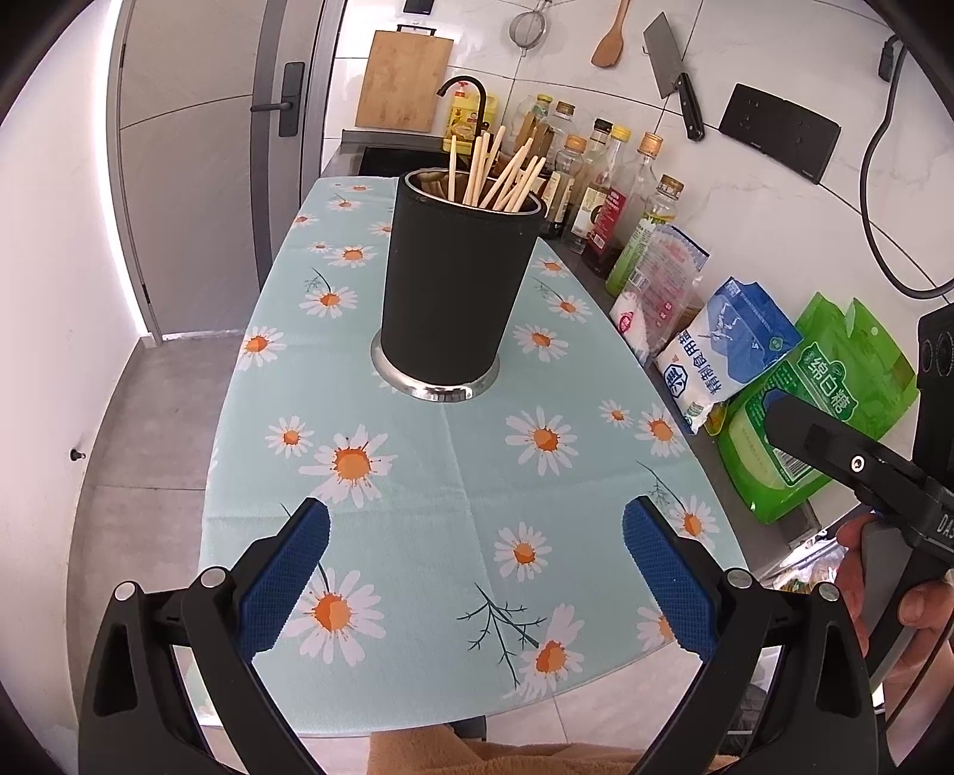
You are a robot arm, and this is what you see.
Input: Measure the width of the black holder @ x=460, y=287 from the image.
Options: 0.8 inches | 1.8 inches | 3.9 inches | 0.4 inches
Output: 3.9 inches
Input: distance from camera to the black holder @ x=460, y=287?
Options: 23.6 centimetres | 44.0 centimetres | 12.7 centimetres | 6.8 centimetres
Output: 23.6 centimetres
